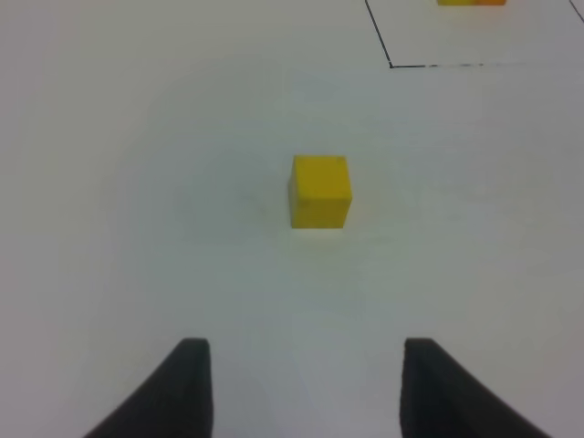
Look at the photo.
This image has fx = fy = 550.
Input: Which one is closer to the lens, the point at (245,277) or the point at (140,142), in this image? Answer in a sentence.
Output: The point at (245,277) is the nearer one.
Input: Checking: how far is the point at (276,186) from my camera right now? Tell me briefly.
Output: Estimated at 43.3 cm.
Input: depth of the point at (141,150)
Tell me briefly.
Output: Around 44.3 cm.
